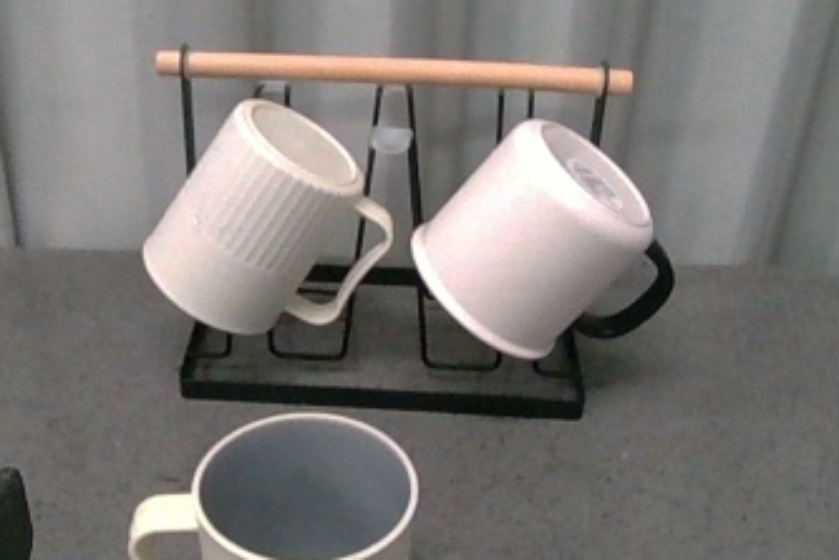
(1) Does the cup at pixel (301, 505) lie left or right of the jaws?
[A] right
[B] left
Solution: B
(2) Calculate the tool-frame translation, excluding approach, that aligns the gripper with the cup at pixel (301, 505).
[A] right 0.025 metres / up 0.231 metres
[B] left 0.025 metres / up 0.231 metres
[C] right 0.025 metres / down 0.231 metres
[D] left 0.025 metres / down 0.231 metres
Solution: D
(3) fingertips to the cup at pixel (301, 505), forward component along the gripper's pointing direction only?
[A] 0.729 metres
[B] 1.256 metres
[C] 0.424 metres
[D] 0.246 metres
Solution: D
